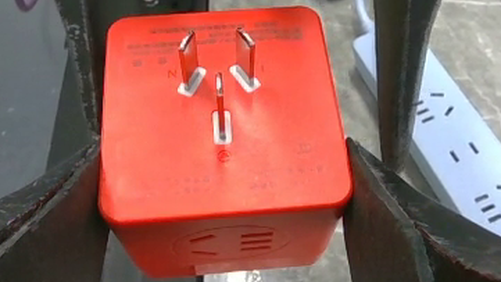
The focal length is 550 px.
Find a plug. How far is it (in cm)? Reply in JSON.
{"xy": [225, 166], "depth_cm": 12.8}
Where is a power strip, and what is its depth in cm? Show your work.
Location: (465, 164)
Edge pixels: (434, 191), (499, 141)
Size in pixels = sqrt((499 - 434)^2 + (191 - 141)^2) = 82 px
Real size ≈ 4.8 cm
Depth = focal length * real size / size in pixels = 550 * 4.8 / 82 = 32.2 cm
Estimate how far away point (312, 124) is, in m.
0.13
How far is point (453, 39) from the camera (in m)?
0.40
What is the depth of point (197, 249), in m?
0.14
